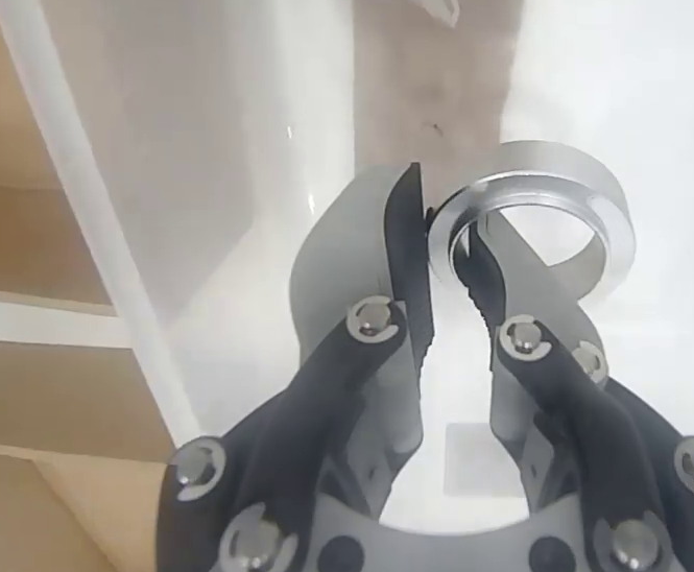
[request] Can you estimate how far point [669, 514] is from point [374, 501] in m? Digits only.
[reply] 0.047
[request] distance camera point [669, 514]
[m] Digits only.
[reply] 0.065
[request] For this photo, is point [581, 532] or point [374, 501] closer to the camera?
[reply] point [581, 532]
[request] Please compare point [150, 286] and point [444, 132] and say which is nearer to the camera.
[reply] point [150, 286]
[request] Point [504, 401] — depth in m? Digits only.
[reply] 0.091
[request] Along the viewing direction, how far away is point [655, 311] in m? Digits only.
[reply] 0.212
